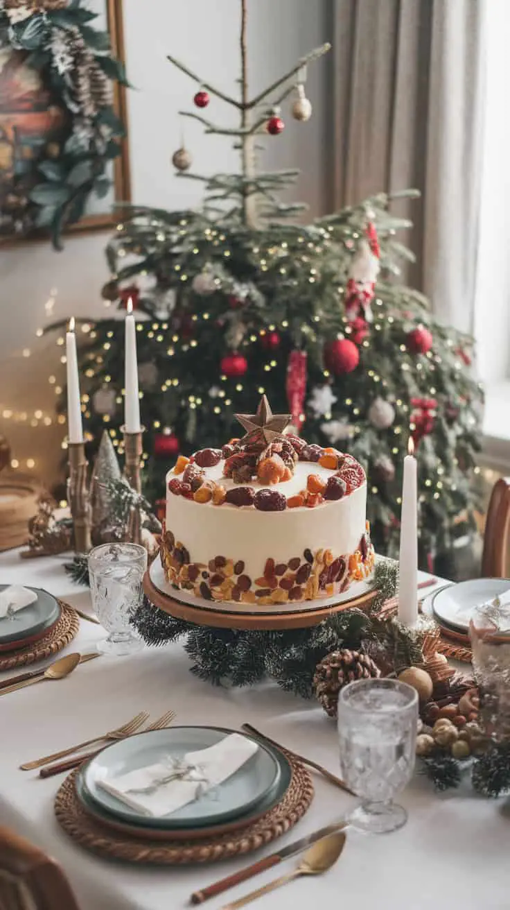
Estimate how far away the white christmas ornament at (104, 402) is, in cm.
303.7
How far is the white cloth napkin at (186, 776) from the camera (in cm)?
131.2
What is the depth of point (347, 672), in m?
1.468
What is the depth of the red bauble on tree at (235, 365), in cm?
289.5
